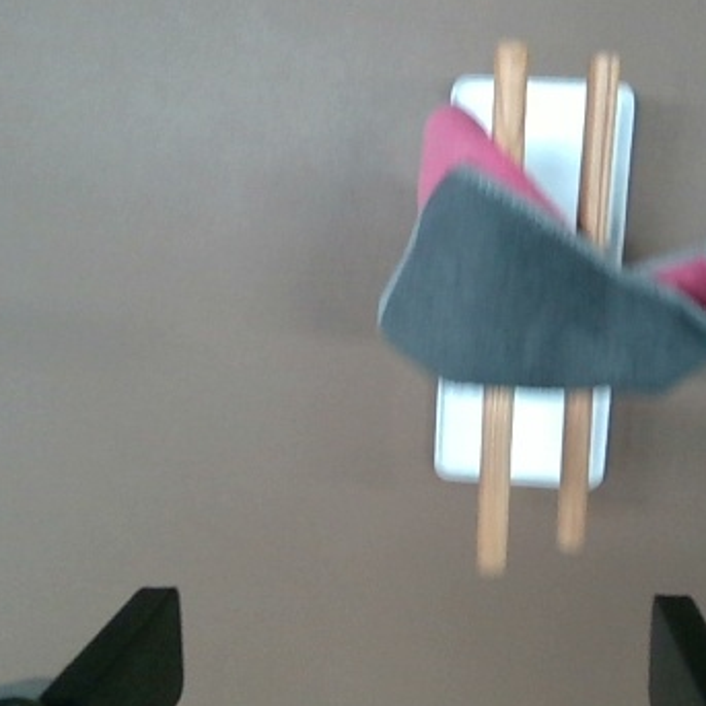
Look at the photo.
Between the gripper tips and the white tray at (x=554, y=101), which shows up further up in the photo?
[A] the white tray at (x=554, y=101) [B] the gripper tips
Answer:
A
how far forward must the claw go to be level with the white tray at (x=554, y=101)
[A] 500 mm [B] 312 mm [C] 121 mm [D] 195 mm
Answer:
B
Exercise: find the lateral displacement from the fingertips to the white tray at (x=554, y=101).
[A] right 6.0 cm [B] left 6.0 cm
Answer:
A
